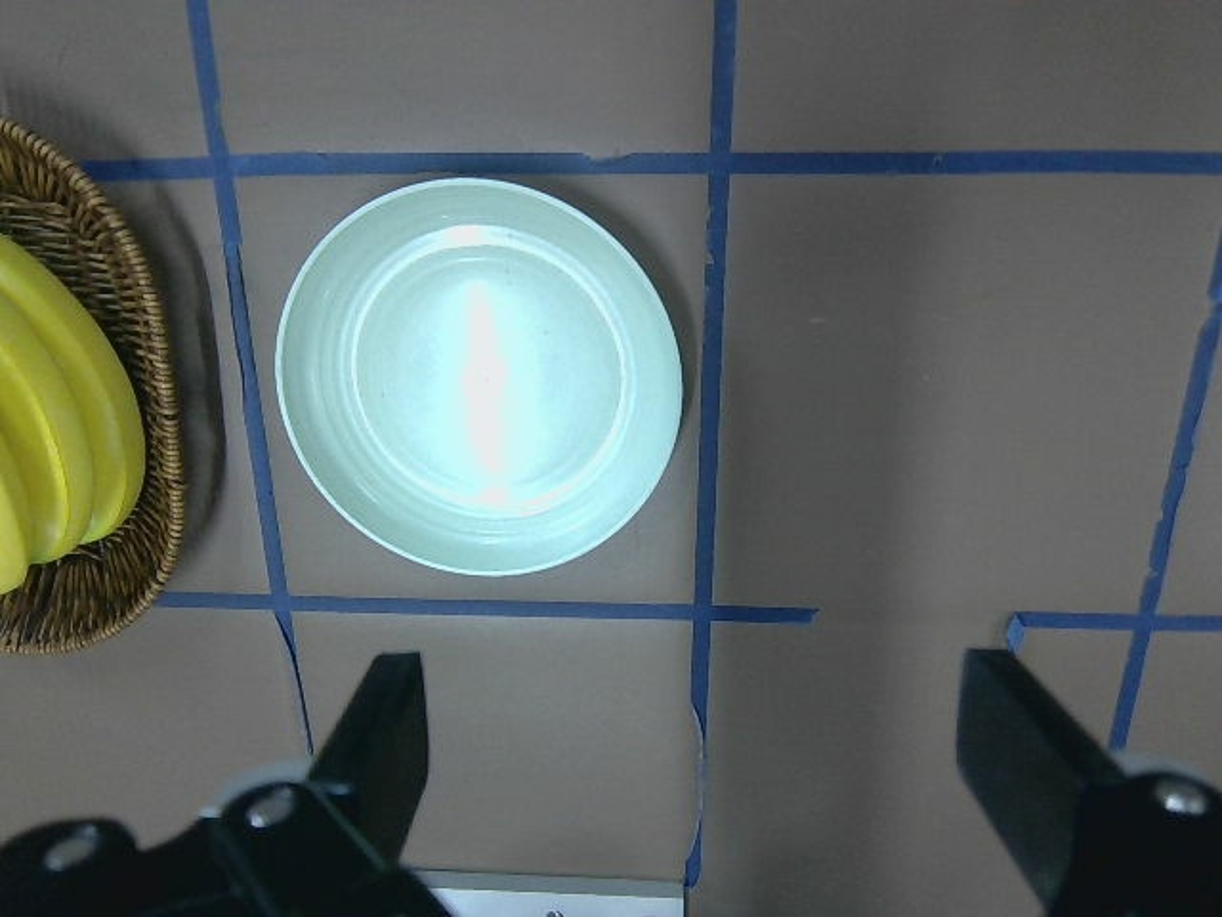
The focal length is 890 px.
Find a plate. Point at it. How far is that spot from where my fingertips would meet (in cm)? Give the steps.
Where the fingertips would meet: at (689, 673), depth ~ 15.9 cm
Plate: at (482, 381), depth ~ 44.7 cm
Forward = object depth - fingertip depth = 44.7 - 15.9 = 28.8 cm
Right of the fingertips ~ -8.3 cm
Down from the fingertips ~ -7.6 cm
Distance = sqrt(forward**2 + right**2 + down**2) = sqrt(28.8**2 + (-8.3)**2 + (-7.6)**2) = 30.9 cm
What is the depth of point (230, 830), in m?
0.095
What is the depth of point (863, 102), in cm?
40.3
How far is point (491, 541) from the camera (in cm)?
46.5
